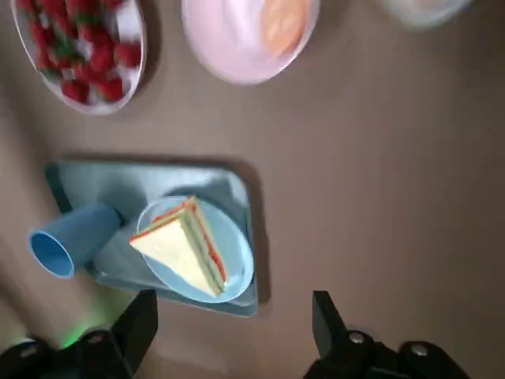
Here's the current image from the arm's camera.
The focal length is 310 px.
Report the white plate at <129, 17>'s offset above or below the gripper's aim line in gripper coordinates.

The gripper should go 22.4 centimetres up.

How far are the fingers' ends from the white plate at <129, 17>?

Around 33.0 centimetres to the white plate at <129, 17>.

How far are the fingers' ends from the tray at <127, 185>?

Around 35.2 centimetres to the tray at <127, 185>.

